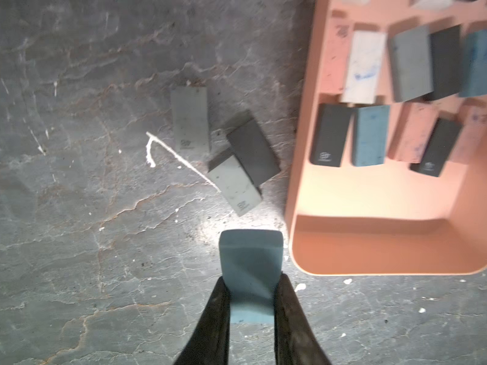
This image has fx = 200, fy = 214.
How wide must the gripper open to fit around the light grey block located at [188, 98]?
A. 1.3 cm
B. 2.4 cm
B
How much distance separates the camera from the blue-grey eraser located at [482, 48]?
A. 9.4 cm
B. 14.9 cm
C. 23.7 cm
B
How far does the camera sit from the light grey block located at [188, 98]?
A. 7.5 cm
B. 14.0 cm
B
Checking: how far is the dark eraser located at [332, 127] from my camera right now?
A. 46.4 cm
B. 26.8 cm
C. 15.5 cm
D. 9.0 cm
C
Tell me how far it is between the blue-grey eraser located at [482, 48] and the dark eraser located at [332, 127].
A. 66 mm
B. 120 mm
B
